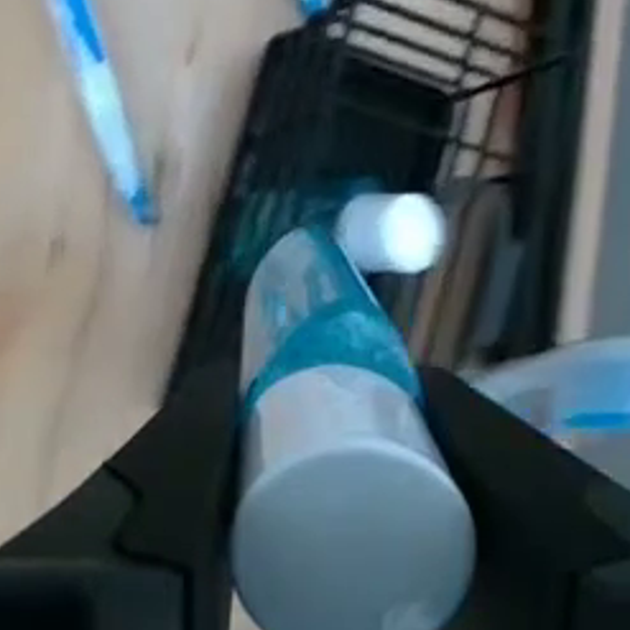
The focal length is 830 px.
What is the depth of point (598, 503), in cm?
6.8
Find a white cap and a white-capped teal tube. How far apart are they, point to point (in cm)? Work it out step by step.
White cap: at (388, 225), depth: about 23.0 cm
White-capped teal tube: at (355, 539), depth: about 7.2 cm
Gap in the image plane: about 4.5 cm
Depth gap = 23.0 - 7.2 = 15.8 cm
Distance = sqrt(gap in the image plane^2 + depth gap^2) = sqrt(4.5^2 + 15.8^2) = 16.4 cm
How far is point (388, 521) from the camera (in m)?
0.07
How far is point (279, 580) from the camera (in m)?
0.07
